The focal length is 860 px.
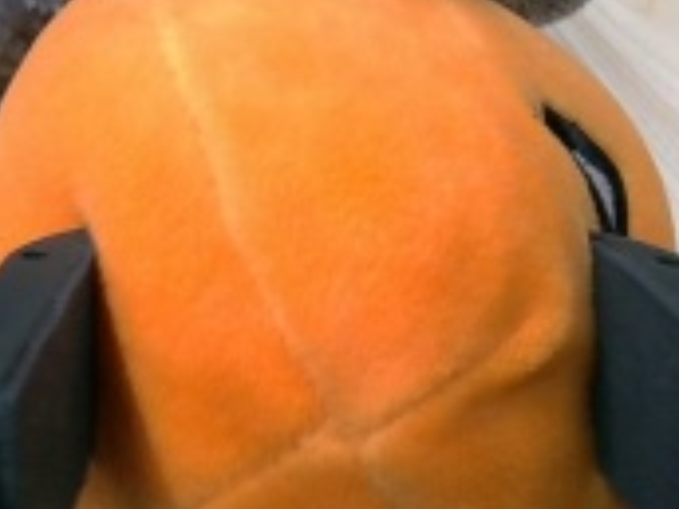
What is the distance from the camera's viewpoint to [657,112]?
248 millimetres

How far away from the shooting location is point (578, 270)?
0.298ft

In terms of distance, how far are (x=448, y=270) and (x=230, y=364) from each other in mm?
22

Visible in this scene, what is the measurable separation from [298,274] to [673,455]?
0.118 ft

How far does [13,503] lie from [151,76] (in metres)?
0.046

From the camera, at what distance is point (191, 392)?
8.2cm

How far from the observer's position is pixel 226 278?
3.22 inches

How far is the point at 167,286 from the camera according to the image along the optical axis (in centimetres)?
8.4

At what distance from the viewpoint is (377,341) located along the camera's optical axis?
0.261ft

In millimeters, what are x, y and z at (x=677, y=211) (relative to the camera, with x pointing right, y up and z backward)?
(85, 11, -227)

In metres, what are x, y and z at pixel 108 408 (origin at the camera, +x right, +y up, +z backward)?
(-0.024, -0.016, -0.088)

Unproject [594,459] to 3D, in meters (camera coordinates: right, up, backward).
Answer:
(0.025, -0.020, -0.089)

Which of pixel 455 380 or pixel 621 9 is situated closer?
pixel 455 380

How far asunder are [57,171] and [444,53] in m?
0.044

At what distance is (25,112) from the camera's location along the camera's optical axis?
0.098 metres

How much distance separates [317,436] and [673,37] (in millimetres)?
229

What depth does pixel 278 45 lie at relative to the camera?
9.1cm

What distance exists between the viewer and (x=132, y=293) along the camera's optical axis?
8.6 centimetres

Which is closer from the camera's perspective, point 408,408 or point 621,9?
point 408,408

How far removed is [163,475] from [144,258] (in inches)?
0.84
